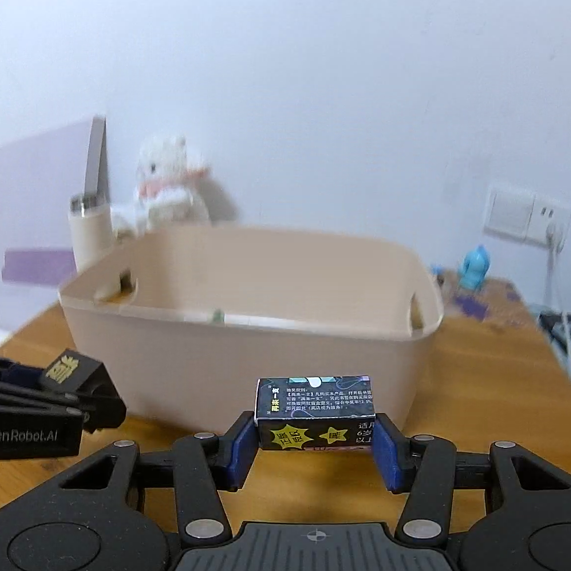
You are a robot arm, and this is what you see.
depth of the bin
In cm, please. Tell me briefly.
Depth: 22.1cm.
depth of the blue figurine
In cm, please. Tell me briefly.
Depth: 56.3cm.
depth of the dark printed card box
In cm, please. Tell me briefly.
Depth: 13.1cm.
Let's figure out how wide the dark printed card box is. In cm, please. Tell me briefly.
2.8cm, roughly.
